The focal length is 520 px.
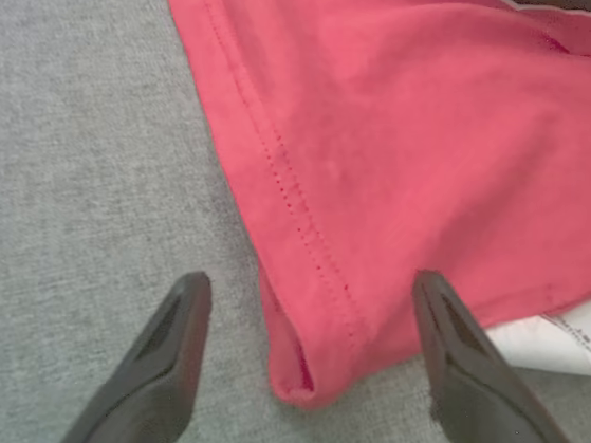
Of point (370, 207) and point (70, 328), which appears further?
point (370, 207)

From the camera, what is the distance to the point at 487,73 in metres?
0.194

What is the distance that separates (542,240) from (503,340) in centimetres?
4.2

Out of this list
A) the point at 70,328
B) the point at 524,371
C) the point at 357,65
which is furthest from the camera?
the point at 357,65

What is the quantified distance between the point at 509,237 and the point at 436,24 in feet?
0.291

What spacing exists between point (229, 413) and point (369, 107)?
10.5 cm

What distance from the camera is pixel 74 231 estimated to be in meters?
0.134

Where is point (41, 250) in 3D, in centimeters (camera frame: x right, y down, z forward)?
(-6.3, 0.7, 13.0)

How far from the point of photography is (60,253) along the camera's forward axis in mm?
130

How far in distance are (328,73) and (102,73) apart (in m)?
0.072

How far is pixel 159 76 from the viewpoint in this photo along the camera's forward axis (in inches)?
6.56

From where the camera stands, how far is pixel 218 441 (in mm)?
117

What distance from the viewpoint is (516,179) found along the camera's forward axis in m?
0.169

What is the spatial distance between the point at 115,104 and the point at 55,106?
17 mm

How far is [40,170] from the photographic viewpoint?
0.141 meters

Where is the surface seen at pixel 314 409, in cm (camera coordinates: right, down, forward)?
(0.5, 4.6, 12.5)

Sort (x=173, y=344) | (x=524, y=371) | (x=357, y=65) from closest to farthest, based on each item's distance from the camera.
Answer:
(x=173, y=344), (x=524, y=371), (x=357, y=65)

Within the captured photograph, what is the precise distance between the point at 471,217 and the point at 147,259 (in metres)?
0.093

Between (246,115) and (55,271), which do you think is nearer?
(55,271)

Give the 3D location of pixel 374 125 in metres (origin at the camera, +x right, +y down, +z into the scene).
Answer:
(0.026, -0.031, 0.167)

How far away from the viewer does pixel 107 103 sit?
0.515 ft

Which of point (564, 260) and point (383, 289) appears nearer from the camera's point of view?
point (383, 289)

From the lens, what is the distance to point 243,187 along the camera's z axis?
0.437ft
